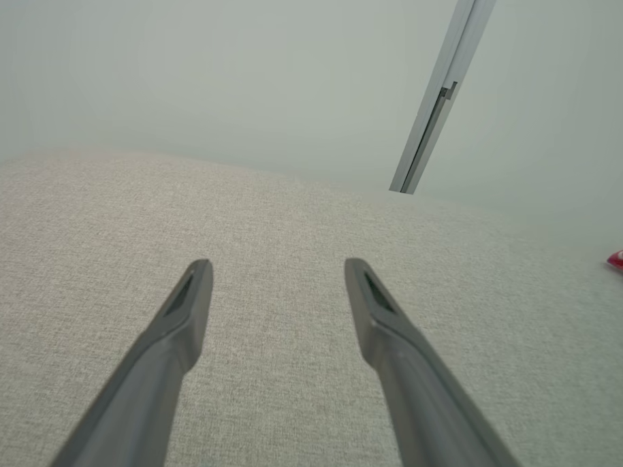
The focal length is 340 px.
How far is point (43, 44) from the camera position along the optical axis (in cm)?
48.7

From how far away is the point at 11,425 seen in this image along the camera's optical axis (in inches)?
5.78

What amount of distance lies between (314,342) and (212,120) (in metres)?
0.474

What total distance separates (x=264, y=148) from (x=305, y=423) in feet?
1.646

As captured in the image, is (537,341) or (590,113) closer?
(537,341)

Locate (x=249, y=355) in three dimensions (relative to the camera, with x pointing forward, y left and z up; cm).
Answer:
(20.2, 3.7, -7.3)

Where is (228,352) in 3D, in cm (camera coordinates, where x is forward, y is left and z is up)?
(20.0, 5.0, -7.1)

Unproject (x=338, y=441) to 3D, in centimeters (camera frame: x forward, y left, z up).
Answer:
(17.7, -1.4, -10.7)

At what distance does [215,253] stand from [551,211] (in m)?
0.745

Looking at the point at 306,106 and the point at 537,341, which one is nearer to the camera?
the point at 537,341

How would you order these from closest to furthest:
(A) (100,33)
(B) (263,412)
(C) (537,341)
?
1. (B) (263,412)
2. (C) (537,341)
3. (A) (100,33)

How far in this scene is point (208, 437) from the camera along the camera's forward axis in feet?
0.538

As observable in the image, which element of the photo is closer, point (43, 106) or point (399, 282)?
point (399, 282)

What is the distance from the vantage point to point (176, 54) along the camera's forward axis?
50.5cm

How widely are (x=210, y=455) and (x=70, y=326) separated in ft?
0.372

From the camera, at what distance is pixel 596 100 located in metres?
0.595

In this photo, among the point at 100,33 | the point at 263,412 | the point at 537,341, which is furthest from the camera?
the point at 100,33

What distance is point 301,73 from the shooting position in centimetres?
53.2

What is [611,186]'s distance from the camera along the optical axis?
700 millimetres

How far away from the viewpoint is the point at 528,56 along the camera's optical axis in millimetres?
544

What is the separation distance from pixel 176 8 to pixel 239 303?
0.477 meters

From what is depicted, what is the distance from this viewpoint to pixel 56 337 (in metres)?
0.184

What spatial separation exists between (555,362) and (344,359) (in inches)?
6.28
